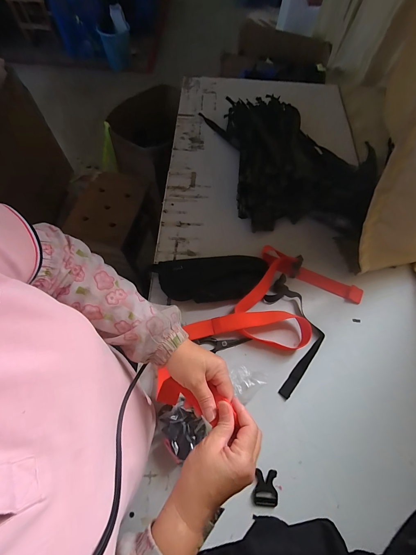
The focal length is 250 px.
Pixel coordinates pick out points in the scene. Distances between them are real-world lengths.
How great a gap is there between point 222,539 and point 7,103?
6.222 ft

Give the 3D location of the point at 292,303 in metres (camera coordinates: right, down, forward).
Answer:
(0.217, 0.066, 0.649)

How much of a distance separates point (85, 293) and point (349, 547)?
62.7 centimetres

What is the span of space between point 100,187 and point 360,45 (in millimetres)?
1303

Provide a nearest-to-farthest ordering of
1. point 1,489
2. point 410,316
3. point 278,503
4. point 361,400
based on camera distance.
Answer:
point 1,489
point 278,503
point 361,400
point 410,316

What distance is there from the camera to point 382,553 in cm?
44.3

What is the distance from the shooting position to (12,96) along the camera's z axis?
123.3 centimetres

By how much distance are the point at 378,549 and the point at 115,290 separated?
63.8cm

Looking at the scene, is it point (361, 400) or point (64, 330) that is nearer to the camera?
point (64, 330)

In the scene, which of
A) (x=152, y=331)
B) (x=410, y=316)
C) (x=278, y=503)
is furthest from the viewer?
(x=410, y=316)

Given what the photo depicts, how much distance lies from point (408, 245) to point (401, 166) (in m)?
0.23

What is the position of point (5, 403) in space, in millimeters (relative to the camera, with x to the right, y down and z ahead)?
(-136, 84, 168)

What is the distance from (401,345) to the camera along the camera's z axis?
1.995 feet

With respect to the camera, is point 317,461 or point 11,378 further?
point 317,461

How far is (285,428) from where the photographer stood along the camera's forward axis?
53.1 cm

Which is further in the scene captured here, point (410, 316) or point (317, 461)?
point (410, 316)

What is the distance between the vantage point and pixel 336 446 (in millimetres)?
521

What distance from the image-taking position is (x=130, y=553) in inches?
10.08

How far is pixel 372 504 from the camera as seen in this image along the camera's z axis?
1.556 ft

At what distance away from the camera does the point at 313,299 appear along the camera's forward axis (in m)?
0.65

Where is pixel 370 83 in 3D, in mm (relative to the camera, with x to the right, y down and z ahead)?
(684, -816, 1055)

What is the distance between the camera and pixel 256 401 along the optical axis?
54.3 cm

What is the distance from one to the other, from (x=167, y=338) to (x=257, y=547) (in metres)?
0.43
